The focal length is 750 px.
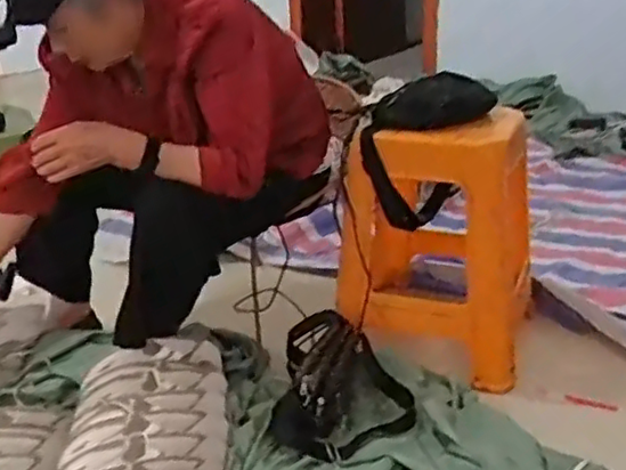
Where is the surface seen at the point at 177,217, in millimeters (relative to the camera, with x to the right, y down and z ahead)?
(-226, -29, 1269)

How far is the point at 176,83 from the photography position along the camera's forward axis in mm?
1253

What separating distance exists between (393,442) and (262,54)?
2.149 ft

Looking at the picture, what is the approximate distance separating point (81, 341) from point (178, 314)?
185 mm

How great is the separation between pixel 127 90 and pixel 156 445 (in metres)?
0.58

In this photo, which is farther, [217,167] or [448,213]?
[448,213]

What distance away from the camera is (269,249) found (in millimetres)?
1789

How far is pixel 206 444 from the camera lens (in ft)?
3.73

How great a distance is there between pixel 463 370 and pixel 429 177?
14.32 inches

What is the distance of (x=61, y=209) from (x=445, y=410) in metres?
0.76

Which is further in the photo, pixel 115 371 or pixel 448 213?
pixel 448 213

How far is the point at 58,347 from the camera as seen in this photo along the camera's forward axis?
1343 millimetres

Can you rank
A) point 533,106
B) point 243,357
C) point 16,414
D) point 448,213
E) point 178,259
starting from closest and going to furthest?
point 16,414, point 178,259, point 243,357, point 448,213, point 533,106

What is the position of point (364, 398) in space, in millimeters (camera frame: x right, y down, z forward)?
(90, 285, 1313)

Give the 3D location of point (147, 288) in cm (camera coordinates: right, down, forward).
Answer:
(-27.1, 8.7, 125.5)

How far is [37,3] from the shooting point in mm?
1121

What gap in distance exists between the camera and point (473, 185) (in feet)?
4.21

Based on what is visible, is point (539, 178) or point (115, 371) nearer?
point (115, 371)

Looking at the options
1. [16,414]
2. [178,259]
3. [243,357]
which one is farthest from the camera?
[243,357]

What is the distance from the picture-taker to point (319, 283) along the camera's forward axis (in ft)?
5.72

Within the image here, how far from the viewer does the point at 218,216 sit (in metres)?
1.33

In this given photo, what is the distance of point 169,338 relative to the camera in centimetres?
129.1

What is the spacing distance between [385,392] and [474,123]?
0.52m
